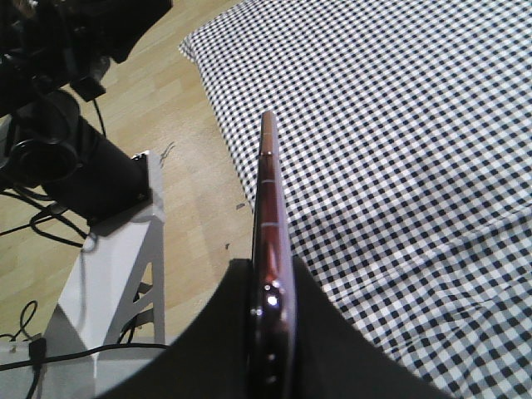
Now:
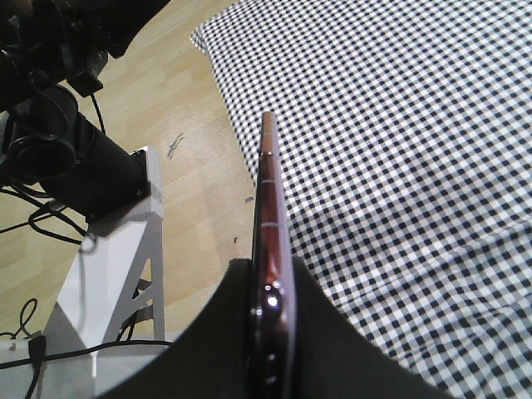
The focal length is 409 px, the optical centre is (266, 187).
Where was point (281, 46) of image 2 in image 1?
[265, 54]
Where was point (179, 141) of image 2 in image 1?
[170, 150]
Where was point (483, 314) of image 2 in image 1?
[466, 308]
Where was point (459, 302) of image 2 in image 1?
[440, 295]
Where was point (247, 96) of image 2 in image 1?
[236, 102]
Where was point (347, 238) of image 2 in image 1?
[332, 238]
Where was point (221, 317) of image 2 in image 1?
on the gripper
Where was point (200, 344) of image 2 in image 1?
on the gripper
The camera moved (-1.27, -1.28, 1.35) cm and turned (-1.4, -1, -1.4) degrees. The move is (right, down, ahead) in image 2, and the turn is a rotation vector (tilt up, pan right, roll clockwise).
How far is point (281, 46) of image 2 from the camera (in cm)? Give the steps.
Same point in image 1: (265, 54)
Lens distortion: small
With the camera's turn undone = (265, 54) rotated by (1.4, 1, 1.4) degrees = (276, 43)
Parallax in x = 276 - 281 = -5 px, too small to triangulate
Depth: about 99.1 cm
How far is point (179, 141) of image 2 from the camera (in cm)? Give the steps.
Same point in image 1: (170, 150)
Lens distortion: small
With the camera's turn undone = (170, 150) rotated by (1.4, 1, 1.4) degrees = (178, 138)
Parallax in y = 138 - 141 = -3 px, too small to triangulate
Depth: about 168.4 cm
